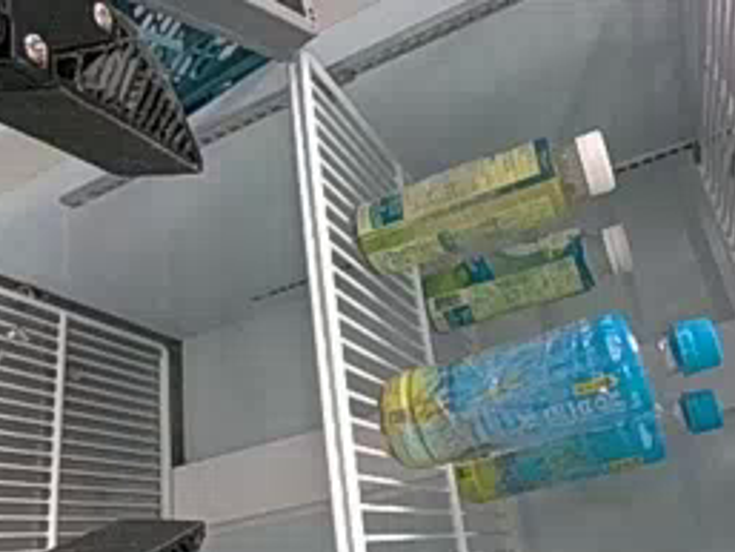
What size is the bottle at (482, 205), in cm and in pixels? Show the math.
Physical span ≈ 17.4 cm
Endpoints: (362, 246), (609, 163)
Apparent span = √((609 − 362)² + (246 − 163)²) = 261 px
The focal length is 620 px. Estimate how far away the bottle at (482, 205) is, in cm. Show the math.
Distance = focal length × physical span ÷ apparent span = 620 × 17.4 ÷ 261 = 41.3 cm
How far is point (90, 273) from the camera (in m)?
0.701
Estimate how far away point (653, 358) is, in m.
0.365
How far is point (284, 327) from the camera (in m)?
0.842
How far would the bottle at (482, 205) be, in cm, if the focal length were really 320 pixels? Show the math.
Distance = focal length × physical span ÷ apparent span = 320 × 17.4 ÷ 261 = 21.3 cm
